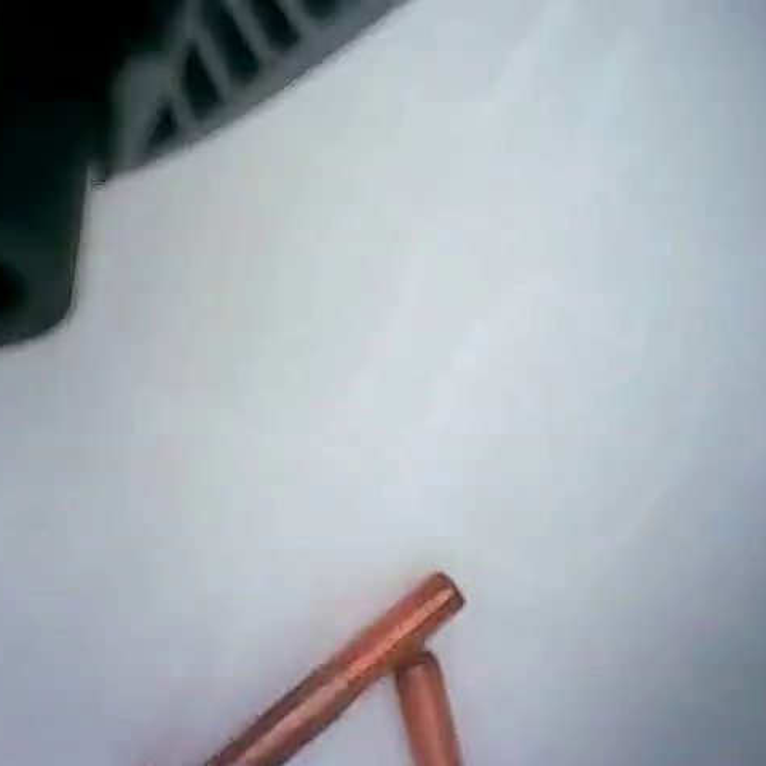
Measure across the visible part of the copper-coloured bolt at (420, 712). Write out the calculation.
Actual size ~ 1.5 cm
Edge pixels: (404, 716), (449, 706)
Size in the image = sqrt((449 - 404)**2 + (716 - 706)**2) = 46 px
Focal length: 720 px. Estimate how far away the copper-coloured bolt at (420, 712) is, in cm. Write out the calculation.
Distance = focal length * actual size / size in the image = 720 * 1.5 / 46 = 23.5 cm
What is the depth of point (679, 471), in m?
0.251
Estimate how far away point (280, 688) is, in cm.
24.3
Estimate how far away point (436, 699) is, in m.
0.233
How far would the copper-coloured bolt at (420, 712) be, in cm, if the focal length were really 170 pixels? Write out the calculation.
Distance = focal length * actual size / size in the image = 170 * 1.5 / 46 = 5.5 cm
